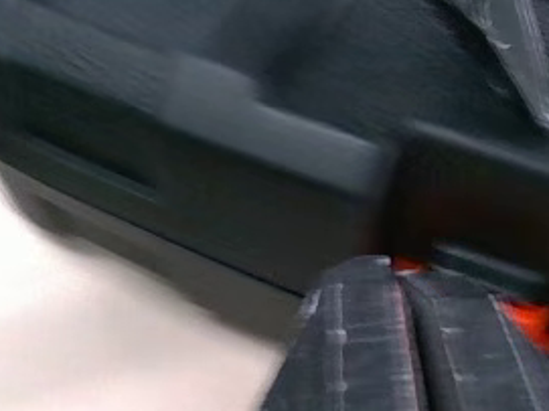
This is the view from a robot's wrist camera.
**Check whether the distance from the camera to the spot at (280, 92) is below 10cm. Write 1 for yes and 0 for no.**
0

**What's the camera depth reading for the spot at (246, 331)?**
17.4cm.

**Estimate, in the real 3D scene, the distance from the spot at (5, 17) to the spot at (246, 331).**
7.7cm.

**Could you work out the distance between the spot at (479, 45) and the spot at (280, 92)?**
3.3cm.

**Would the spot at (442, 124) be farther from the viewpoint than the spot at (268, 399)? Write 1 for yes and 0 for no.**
1

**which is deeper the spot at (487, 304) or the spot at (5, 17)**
The spot at (5, 17).

